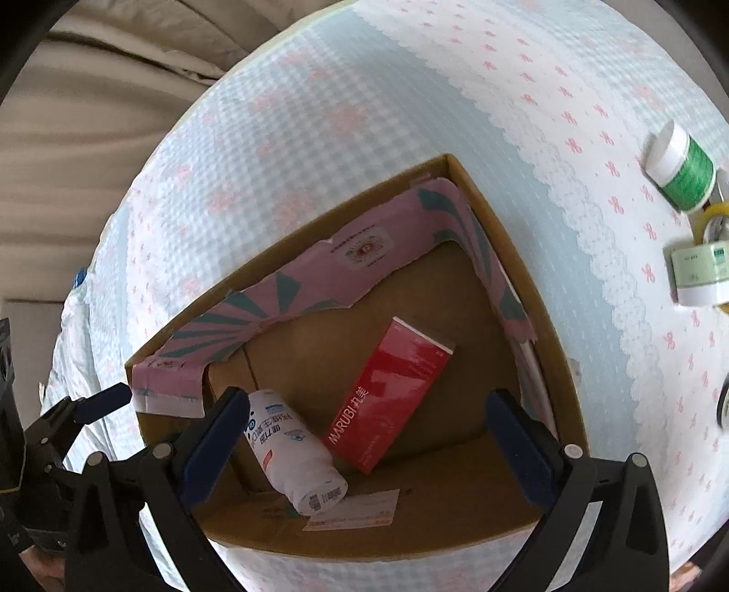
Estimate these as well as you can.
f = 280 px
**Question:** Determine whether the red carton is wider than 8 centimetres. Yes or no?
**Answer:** no

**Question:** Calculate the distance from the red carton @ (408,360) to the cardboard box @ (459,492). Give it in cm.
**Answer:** 8.3

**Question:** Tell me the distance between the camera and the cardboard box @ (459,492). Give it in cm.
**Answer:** 12.2

